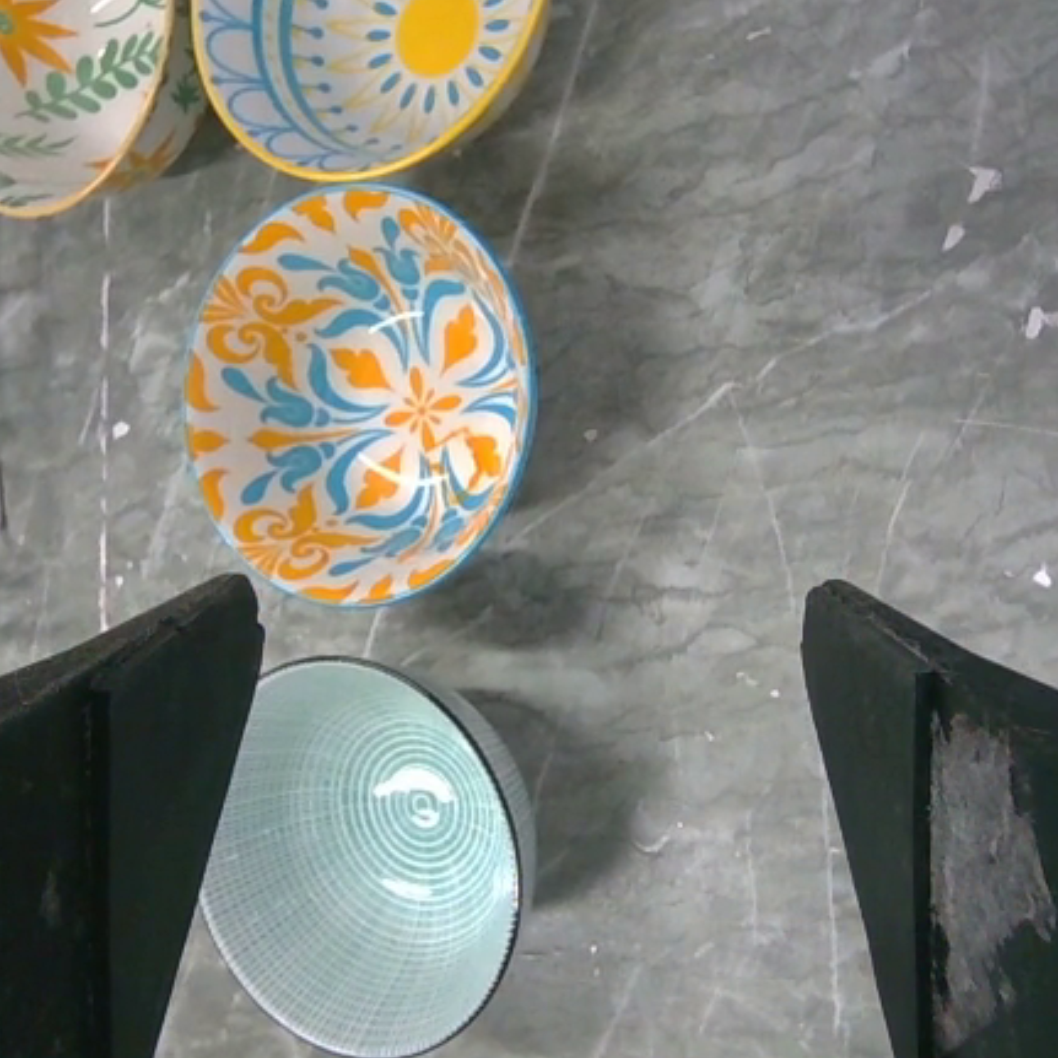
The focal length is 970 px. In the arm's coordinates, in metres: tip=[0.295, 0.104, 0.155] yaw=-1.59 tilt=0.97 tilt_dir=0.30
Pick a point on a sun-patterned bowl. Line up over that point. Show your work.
Sun-patterned bowl: at (369, 30)
Where the gripper would land: (762, 543)
Gap right in the picture ≈ -0.128 m
Gap up in the picture ≈ 0.170 m
Picture right, in the arm's axes = (cos(yaw), sin(yaw)) = (cos(-1.59), sin(-1.59)) = (-0.019, -1.000)
Picture up, in the arm's axes = (-sin(yaw), cos(yaw)) = (1.000, -0.019)
Move = gap right × picture right + gap up × picture up = -0.128 × (-0.019, -1.000) + 0.170 × (1.000, -0.019) = (0.172, 0.125) m
Target = tip + move = (0.295, 0.104) + (0.172, 0.125) = (0.467, 0.229) m
Length of the move = √(0.172² + 0.125²) = 0.213 m
Lined up before the move (within 0.02 m)? 0.213 ≥ 0.02, so no
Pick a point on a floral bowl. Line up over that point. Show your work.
Floral bowl: at (60, 74)
Where the gripper would land: (762, 543)
Gap right in the picture ≈ -0.269 m
Gap up in the picture ≈ 0.178 m
Picture right, in the arm's axes = (cos(yaw), sin(yaw)) = (cos(-1.59), sin(-1.59)) = (-0.019, -1.000)
Picture up, in the arm's axes = (-sin(yaw), cos(yaw)) = (1.000, -0.019)
Move = gap right × picture right + gap up × picture up = -0.269 × (-0.019, -1.000) + 0.178 × (1.000, -0.019) = (0.183, 0.266) m
Target = tip + move = (0.295, 0.104) + (0.183, 0.266) = (0.478, 0.370) m
Length of the move = √(0.183² + 0.266²) = 0.323 m
Lined up before the move (within 0.02 m)? 0.323 ≥ 0.02, so no
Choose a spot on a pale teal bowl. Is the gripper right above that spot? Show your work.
Pale teal bowl: at (376, 840)
Where the gripper would land: (762, 543)
Gap right in the picture ≈ -0.123 m
Gap up in the picture ≈ -0.100 m
Picture right, in the arm's axes = (cos(yaw), sin(yaw)) = (cos(-1.59), sin(-1.59)) = (-0.019, -1.000)
Picture up, in the arm's axes = (-sin(yaw), cos(yaw)) = (1.000, -0.019)
Move = gap right × picture right + gap up × picture up = -0.123 × (-0.019, -1.000) + (-0.100) × (1.000, -0.019) = (-0.098, 0.125) m
Target = tip + move = (0.295, 0.104) + (-0.098, 0.125) = (0.197, 0.229) m
Length of the move = √((-0.098)² + 0.125²) = 0.159 m
Lined up (within 0.02 m)? 0.159 ≥ 0.02, so no
